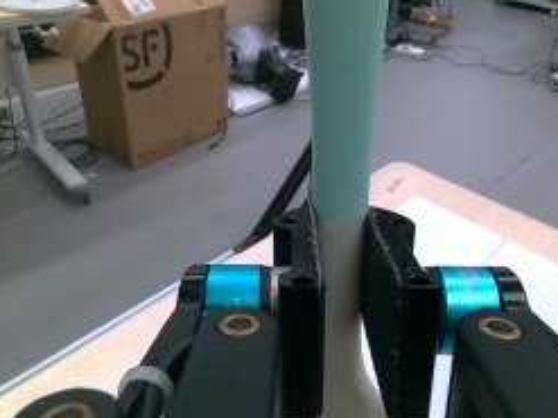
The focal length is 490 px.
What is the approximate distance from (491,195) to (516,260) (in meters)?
1.486

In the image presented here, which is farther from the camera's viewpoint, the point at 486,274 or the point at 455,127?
the point at 455,127

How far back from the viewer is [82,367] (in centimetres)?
42.9

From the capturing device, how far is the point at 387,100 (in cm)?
269.9

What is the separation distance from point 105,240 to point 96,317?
1.082 feet

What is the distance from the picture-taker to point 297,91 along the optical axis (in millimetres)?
2632

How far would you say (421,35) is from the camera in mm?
3737

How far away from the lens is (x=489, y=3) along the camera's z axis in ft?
16.472

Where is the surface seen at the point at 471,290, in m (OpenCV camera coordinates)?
(0.031, 0.013, 0.079)

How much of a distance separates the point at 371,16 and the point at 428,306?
0.152 ft

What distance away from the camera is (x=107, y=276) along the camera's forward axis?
1.437m

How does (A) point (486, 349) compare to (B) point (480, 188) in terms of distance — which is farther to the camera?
(B) point (480, 188)

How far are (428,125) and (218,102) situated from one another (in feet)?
3.472

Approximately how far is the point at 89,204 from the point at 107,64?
485 millimetres

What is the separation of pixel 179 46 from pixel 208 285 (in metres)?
1.895

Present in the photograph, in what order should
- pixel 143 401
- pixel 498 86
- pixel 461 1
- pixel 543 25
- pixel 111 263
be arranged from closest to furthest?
1. pixel 143 401
2. pixel 111 263
3. pixel 498 86
4. pixel 543 25
5. pixel 461 1

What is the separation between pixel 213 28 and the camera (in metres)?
1.932

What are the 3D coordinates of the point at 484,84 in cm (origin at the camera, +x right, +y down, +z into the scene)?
(126.4, -76.3, 300.1)

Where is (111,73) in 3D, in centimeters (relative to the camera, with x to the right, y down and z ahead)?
(-57.5, -46.6, 171.8)

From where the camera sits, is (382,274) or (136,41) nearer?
(382,274)

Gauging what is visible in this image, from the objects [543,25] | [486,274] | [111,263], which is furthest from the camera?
[543,25]

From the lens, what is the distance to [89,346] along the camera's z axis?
0.450 metres

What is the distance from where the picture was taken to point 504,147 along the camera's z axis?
2.300m
